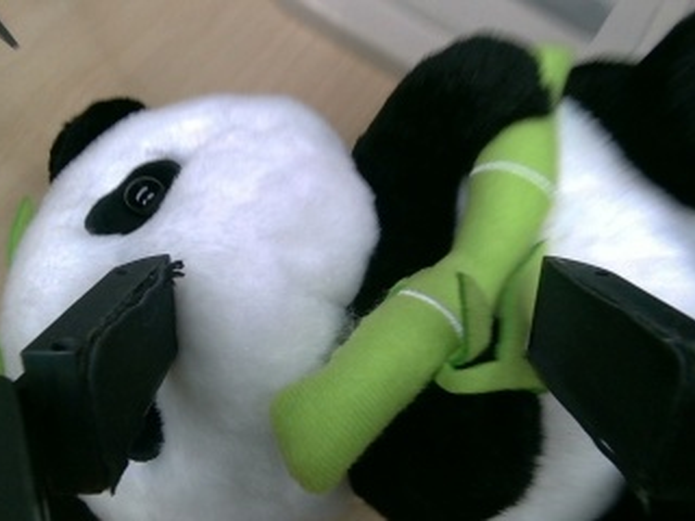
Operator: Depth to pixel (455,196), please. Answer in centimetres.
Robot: 11.9 centimetres
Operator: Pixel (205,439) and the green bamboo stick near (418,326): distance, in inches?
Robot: 2.0 inches
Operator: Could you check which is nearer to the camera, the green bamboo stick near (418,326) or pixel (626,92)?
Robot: the green bamboo stick near (418,326)
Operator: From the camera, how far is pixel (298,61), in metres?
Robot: 0.257 metres
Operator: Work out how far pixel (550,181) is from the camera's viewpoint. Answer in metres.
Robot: 0.108 metres
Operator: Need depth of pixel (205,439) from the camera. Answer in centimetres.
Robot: 9.7 centimetres
